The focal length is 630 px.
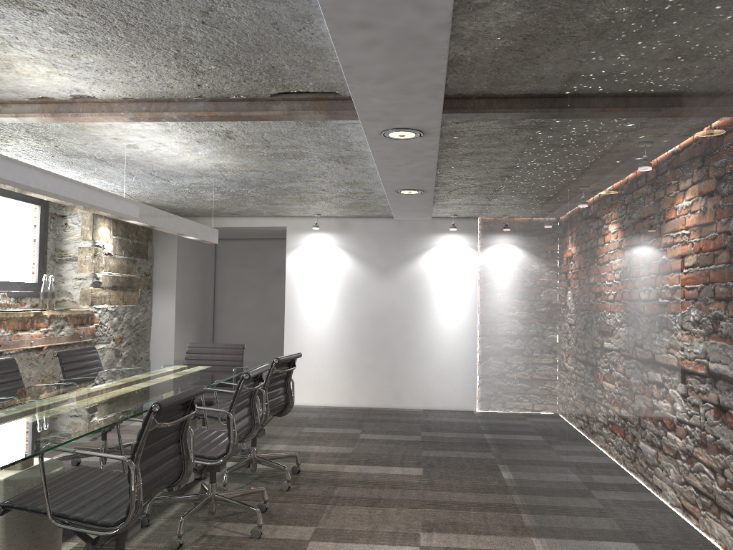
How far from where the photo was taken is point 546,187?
315 centimetres

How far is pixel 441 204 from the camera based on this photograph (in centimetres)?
620

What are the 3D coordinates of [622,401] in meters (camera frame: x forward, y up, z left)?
(1.91, -0.38, -0.77)

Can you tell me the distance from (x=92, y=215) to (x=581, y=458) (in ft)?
17.0

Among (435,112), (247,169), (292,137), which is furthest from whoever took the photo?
(247,169)

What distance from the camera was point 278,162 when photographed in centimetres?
443

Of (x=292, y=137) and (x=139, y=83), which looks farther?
(x=292, y=137)

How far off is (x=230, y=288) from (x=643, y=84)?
748cm

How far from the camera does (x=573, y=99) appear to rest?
8.55ft

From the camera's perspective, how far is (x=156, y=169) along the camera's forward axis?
4.72 metres

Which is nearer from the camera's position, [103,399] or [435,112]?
[435,112]

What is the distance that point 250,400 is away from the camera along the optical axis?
3559 mm

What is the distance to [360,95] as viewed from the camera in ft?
8.24

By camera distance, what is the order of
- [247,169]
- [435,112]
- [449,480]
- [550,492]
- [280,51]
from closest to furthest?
1. [280,51]
2. [435,112]
3. [550,492]
4. [449,480]
5. [247,169]

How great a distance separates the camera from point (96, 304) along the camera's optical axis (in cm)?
614

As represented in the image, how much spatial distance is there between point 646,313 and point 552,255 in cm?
129

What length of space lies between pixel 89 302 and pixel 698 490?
576 centimetres

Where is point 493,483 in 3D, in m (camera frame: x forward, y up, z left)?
(4.22, -1.39, -0.84)

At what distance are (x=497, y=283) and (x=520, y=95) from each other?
251cm

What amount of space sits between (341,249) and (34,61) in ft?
15.8

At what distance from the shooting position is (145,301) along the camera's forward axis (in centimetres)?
722

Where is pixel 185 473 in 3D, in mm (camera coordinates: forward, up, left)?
(2654, -831, 759)

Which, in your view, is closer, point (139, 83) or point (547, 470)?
point (139, 83)
